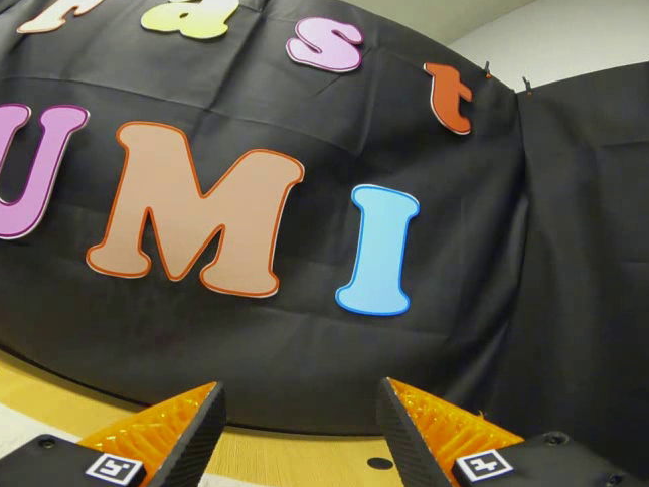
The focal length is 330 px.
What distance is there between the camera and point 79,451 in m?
0.056

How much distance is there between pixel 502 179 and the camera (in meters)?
0.829

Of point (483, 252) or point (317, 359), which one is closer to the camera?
point (317, 359)

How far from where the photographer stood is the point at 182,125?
0.504m

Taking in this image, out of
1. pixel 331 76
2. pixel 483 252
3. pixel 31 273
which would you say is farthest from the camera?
pixel 483 252

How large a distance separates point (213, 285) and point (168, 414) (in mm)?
437

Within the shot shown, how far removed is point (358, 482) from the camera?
425 millimetres

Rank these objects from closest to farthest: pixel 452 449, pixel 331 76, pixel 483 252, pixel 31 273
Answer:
pixel 452 449
pixel 31 273
pixel 331 76
pixel 483 252

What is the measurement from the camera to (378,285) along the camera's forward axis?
0.639 metres

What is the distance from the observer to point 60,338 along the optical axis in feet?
1.434

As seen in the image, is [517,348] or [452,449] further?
[517,348]

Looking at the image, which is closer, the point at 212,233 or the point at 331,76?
the point at 212,233

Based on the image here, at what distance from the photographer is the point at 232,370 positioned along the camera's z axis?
1.747 ft

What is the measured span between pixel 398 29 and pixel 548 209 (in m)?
0.761

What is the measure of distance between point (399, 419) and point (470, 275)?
0.709 meters

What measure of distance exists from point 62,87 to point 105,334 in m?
0.562

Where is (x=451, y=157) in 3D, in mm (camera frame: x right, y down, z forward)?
(331, -251, 760)

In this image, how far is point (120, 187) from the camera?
467 millimetres

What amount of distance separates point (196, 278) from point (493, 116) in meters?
1.013

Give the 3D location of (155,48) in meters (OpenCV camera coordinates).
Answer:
(-0.338, -0.462, 0.479)

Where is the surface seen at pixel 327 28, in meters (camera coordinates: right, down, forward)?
(0.020, -0.622, 0.649)

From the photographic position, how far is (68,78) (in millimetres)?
401

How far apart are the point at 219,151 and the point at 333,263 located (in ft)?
1.040
